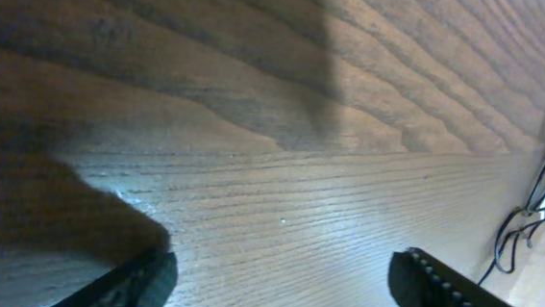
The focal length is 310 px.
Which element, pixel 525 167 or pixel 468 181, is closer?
pixel 468 181

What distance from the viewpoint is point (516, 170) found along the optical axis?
0.334 metres

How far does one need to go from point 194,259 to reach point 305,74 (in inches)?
2.85

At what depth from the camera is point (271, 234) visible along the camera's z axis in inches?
4.92

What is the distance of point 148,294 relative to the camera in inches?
3.53

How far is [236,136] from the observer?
9.7 cm

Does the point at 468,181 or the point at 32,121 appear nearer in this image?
the point at 32,121

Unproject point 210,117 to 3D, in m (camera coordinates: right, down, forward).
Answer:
(-0.018, -0.010, 0.089)

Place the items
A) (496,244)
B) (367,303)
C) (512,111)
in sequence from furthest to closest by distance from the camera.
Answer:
(496,244) > (512,111) > (367,303)

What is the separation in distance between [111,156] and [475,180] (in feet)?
0.916

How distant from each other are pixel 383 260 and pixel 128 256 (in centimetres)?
16.8

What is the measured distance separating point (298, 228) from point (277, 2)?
3.49 inches

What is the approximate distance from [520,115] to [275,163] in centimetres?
26.8

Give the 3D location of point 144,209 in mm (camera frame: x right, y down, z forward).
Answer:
(-36, 16, 88)

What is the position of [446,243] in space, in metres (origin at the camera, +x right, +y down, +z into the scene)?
(0.158, 0.081, 0.276)

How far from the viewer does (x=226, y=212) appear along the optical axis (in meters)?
0.106

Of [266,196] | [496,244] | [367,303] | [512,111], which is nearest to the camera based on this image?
[266,196]

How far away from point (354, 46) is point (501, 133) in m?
0.215

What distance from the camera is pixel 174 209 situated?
0.094 m

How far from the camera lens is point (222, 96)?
89 mm

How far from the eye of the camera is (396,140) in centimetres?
15.5

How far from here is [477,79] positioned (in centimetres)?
18.5

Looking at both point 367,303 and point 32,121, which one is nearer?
point 32,121
